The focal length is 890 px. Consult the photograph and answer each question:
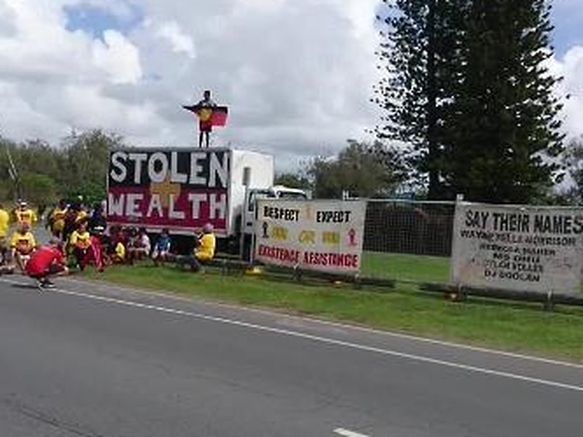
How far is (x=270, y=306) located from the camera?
15.8 m

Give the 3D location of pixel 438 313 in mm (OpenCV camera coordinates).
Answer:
(2483, 1614, 15213)

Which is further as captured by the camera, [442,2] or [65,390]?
[442,2]

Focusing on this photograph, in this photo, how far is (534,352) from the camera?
38.7 feet

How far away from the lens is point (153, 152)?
2445cm

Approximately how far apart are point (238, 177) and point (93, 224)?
4.02 meters

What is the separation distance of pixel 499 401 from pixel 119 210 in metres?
18.3

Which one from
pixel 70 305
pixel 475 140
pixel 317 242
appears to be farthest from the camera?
pixel 475 140

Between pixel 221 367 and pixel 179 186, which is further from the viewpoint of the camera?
pixel 179 186

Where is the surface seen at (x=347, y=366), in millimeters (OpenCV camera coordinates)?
(600, 1593, 9645)

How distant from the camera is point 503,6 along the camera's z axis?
35.7 m

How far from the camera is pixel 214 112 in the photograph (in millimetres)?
25648

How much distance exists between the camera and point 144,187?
2453cm

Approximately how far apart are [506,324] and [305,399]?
7251 millimetres

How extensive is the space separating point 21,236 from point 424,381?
1363cm

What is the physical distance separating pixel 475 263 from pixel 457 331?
13.1ft

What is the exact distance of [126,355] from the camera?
952cm

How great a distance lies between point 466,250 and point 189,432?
38.1 ft

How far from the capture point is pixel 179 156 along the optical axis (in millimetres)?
23723

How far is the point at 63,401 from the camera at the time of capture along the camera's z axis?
7.23 m

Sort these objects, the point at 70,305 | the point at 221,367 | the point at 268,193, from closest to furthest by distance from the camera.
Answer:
the point at 221,367, the point at 70,305, the point at 268,193

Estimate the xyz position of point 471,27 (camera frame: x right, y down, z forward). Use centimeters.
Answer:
(729, -776, 3631)

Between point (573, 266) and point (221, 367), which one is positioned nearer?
point (221, 367)
